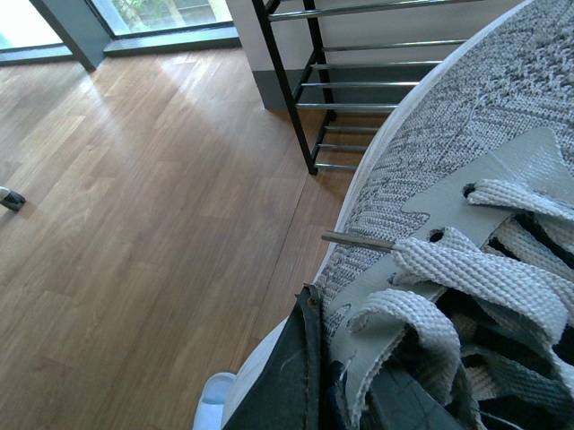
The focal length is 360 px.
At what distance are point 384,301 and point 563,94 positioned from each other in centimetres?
7.2

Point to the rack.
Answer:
[309, 86]

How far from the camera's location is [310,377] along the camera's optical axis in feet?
0.210

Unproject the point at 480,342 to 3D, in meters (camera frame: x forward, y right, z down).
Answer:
(0.083, 0.045, 0.029)

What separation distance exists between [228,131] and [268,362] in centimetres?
96.1

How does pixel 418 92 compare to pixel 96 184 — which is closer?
pixel 418 92

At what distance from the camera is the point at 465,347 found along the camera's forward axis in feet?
0.270

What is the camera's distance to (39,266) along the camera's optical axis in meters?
0.874

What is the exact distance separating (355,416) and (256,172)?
0.809m

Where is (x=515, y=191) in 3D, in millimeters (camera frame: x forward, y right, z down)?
(76, 49, -6)

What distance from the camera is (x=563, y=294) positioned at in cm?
6.8

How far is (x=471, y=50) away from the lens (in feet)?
0.374

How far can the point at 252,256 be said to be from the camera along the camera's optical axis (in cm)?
71.3

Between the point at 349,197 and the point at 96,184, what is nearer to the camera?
the point at 349,197

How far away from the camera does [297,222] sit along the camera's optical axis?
2.407 ft

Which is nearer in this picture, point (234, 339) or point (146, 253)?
point (234, 339)

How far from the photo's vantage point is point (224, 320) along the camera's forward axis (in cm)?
64.7
